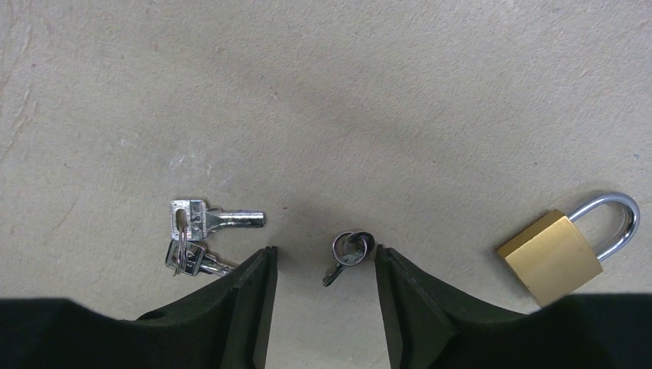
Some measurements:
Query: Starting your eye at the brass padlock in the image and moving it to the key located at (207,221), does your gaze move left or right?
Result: Left
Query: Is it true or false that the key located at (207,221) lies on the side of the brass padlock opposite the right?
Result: True
